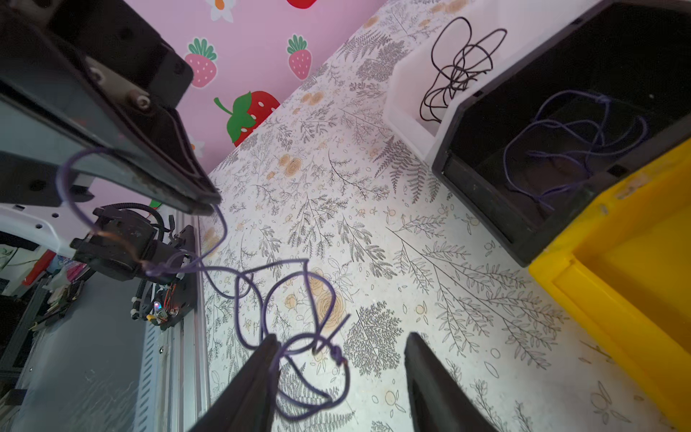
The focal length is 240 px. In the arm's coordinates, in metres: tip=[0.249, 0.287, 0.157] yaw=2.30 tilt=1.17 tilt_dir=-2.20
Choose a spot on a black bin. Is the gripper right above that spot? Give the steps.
Black bin: pixel (482, 201)
Going straight down, the gripper lands at: (422, 383)
Error right in the picture ≈ 0.083 m
Error up in the picture ≈ 0.117 m
Picture right, in the arm's axes = (cos(yaw), sin(yaw)) = (cos(2.30), sin(2.30)) = (-0.666, 0.746)
Picture up, in the arm's axes = (-sin(yaw), cos(yaw)) = (-0.746, -0.666)
Move = error right × picture right + error up × picture up = 0.083 × (-0.666, 0.746) + 0.117 × (-0.746, -0.666) = (-0.143, -0.016) m
Goal = tip + move = (0.249, 0.287) + (-0.143, -0.016) = (0.106, 0.271) m
Length of the move = √((-0.143)² + (-0.016)²) = 0.144 m
Lined up (within 0.02 m)? 0.144 ≥ 0.02, so no
